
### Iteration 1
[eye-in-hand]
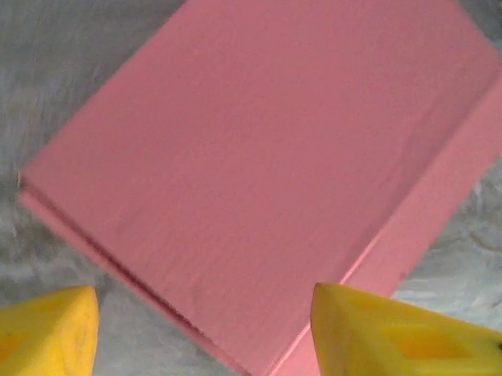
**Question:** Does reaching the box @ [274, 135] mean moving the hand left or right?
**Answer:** Right

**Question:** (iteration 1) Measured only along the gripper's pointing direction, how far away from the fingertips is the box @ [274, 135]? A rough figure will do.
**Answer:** 9 cm


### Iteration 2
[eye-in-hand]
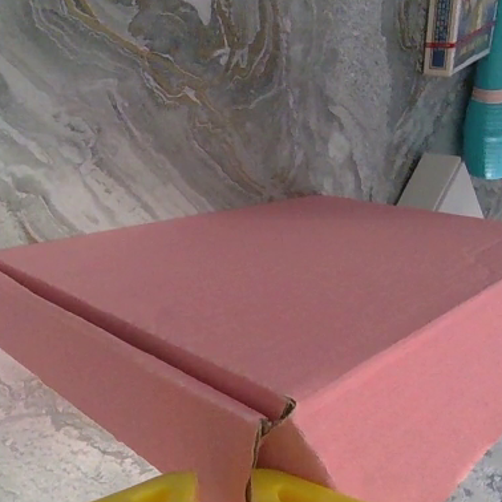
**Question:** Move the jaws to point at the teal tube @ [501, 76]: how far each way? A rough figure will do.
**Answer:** 20 cm to the right; 6 cm up


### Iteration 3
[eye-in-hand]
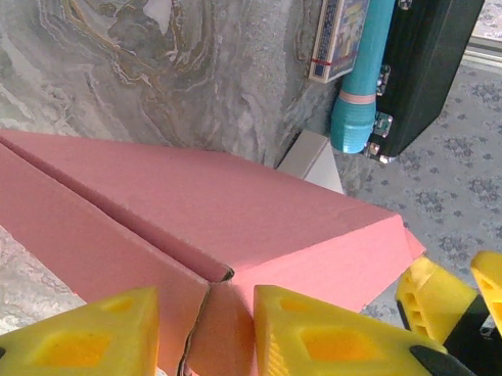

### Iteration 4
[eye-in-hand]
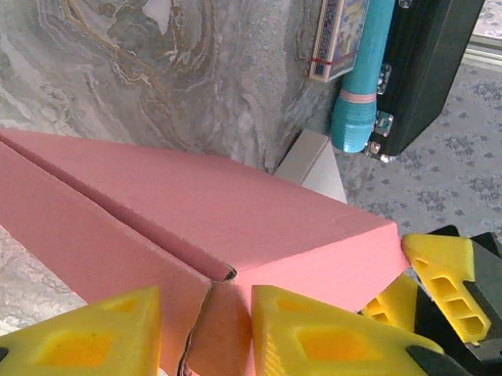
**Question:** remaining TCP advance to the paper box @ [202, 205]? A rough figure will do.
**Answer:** 5 cm


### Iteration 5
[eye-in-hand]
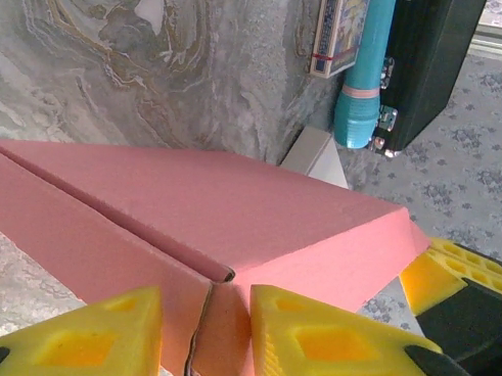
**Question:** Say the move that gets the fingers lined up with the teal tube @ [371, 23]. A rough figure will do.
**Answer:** 16 cm to the right; 2 cm up


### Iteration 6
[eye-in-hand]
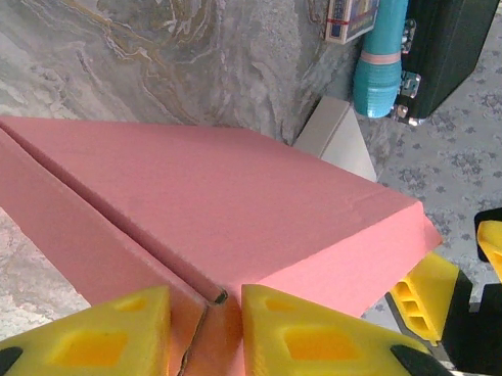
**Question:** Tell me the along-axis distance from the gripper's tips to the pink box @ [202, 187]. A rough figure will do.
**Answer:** 7 cm

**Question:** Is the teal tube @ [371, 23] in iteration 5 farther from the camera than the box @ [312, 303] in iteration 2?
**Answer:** Yes

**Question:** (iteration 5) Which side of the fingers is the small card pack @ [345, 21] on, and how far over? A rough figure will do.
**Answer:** 12 cm to the right

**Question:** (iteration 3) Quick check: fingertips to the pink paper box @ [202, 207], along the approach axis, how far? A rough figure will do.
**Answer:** 5 cm

